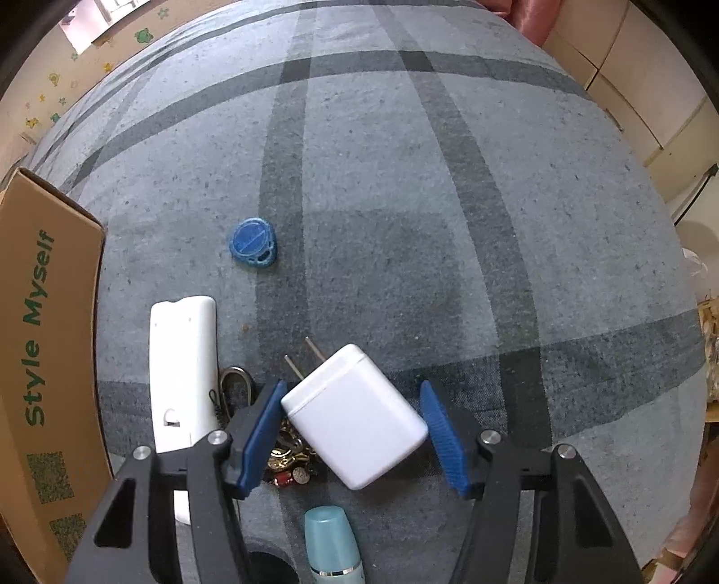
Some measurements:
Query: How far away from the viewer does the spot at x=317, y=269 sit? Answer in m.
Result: The spot at x=317, y=269 sits about 0.137 m away.
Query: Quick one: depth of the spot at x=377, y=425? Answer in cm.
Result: That's 9.8 cm.
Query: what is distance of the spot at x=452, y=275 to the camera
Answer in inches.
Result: About 5.1 in from the camera.
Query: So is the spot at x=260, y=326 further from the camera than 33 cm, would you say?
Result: no
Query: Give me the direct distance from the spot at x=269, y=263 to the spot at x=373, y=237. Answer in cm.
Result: Approximately 5.5 cm.
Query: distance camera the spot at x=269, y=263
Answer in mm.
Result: Close to 139 mm.
